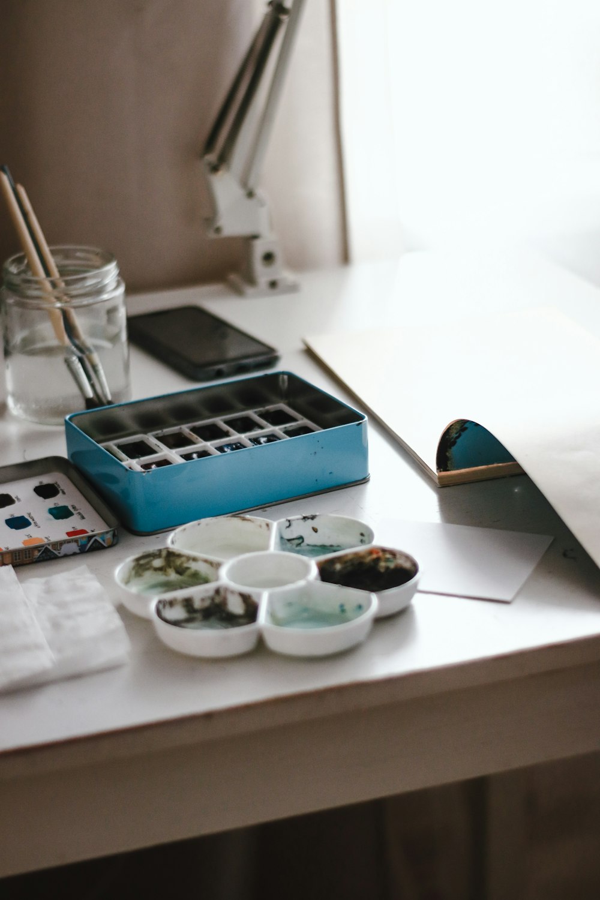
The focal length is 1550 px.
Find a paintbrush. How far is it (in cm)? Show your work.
Pixel: (66, 312)
Edges: (18, 185), (106, 404)
Span in pixels = √((106 - 18)² + (404 - 185)²) = 236 px
Real span ≈ 15.6 cm
Depth = focal length × real span / span in pixels = 1550 × 15.6 / 236 = 102.5 cm
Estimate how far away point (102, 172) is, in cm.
133.8
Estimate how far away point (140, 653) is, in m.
0.772
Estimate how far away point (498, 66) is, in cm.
135.8
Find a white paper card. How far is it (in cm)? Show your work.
Pixel: (467, 557)
Edges: (377, 541), (533, 568)
Span in pixels = √((533 - 377)² + (568 - 541)²) = 158 px
Real span ≈ 8.6 cm
Depth = focal length × real span / span in pixels = 1550 × 8.6 / 158 = 84.4 cm
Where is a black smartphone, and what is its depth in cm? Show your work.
Pixel: (199, 344)
Edges: (127, 324), (275, 362)
Span in pixels = √((275 - 127)² + (362 - 324)²) = 153 px
Real span ≈ 11.5 cm
Depth = focal length × real span / span in pixels = 1550 × 11.5 / 153 = 116.5 cm
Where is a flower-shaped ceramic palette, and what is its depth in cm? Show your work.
Pixel: (266, 585)
Edges: (120, 590), (417, 579)
Span in pixels = √((417 - 120)² + (590 - 579)²) = 297 px
Real span ≈ 15.2 cm
Depth = focal length × real span / span in pixels = 1550 × 15.2 / 297 = 79.3 cm
